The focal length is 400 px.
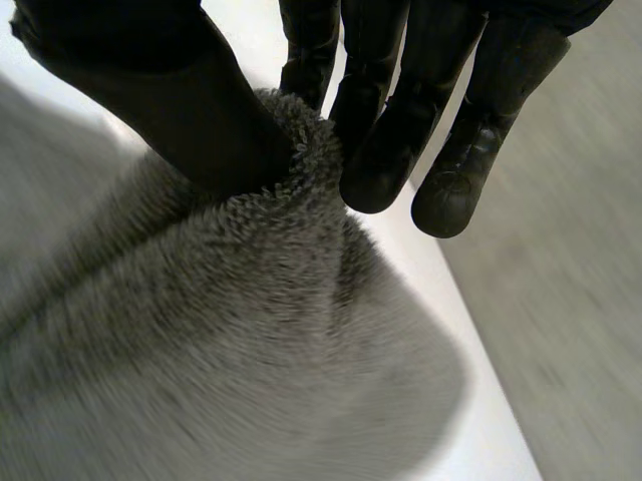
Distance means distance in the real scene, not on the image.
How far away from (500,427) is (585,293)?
221 mm

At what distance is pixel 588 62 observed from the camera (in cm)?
58.9

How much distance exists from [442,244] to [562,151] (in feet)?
0.76

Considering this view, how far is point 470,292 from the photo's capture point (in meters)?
0.65

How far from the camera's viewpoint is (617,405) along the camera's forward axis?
1.656 feet

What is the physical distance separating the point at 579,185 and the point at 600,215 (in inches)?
2.08

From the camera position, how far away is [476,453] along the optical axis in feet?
1.39

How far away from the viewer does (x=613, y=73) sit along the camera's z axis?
56.6 centimetres

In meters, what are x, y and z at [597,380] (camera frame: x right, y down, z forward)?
(0.374, 0.192, 0.523)

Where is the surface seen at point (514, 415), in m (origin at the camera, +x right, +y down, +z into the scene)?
(0.289, 0.262, 0.575)

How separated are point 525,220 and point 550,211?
0.04 metres

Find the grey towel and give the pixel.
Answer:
[251,331]

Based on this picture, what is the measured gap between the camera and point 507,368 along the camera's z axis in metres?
0.59

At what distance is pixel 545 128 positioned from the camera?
614mm

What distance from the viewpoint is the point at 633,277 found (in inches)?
20.24
